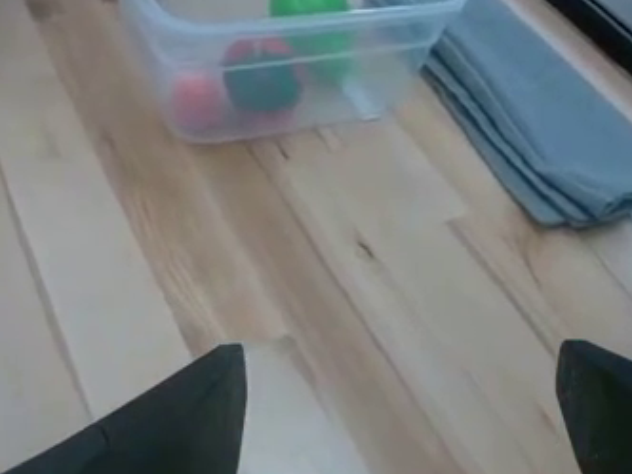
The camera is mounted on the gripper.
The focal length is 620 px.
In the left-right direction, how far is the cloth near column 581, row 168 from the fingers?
Right by 13.2 cm
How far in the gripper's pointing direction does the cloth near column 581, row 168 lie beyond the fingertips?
27.5 cm
